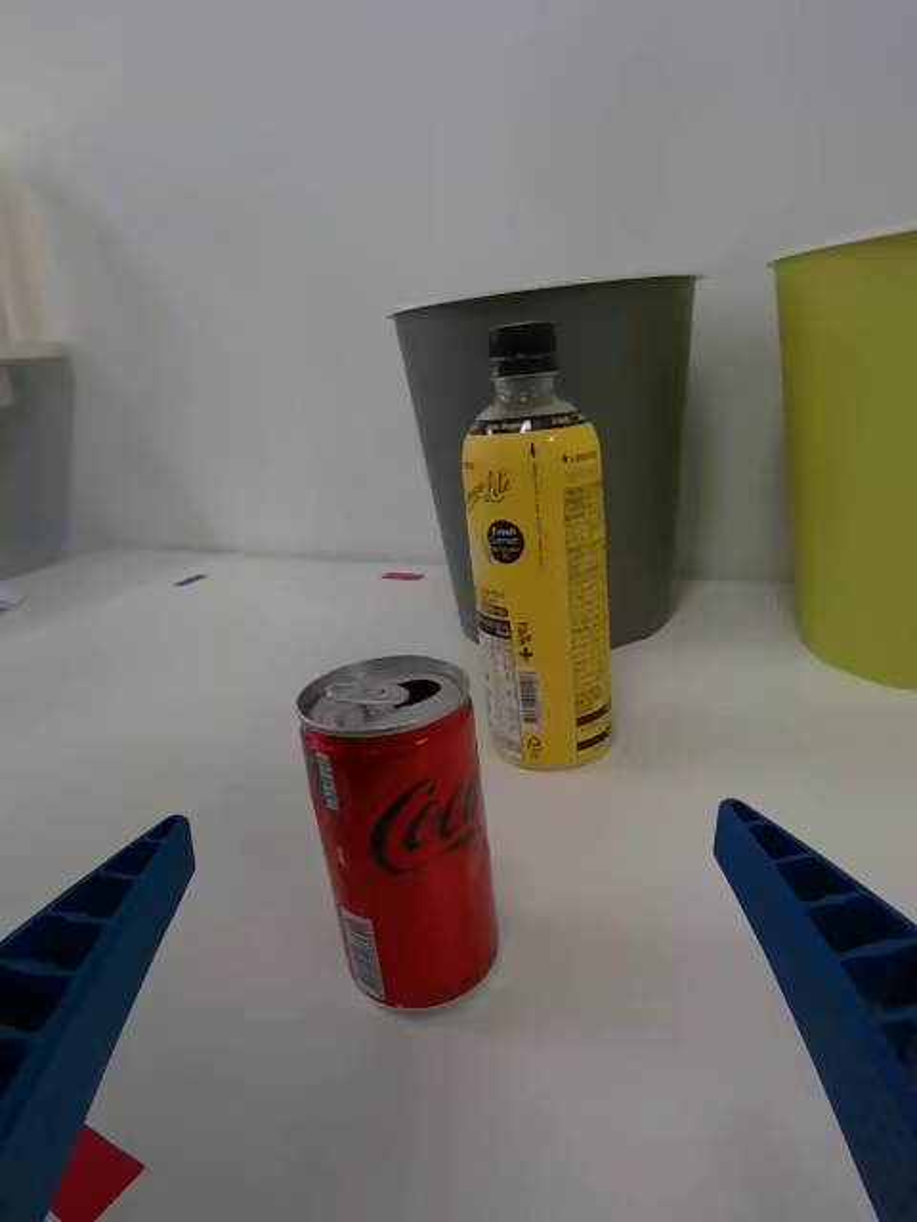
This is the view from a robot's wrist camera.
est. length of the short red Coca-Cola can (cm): 11.3
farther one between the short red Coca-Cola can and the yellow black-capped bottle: yellow black-capped bottle
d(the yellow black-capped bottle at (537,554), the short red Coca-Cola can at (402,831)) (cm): 15.4
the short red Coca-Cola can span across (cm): 5.0
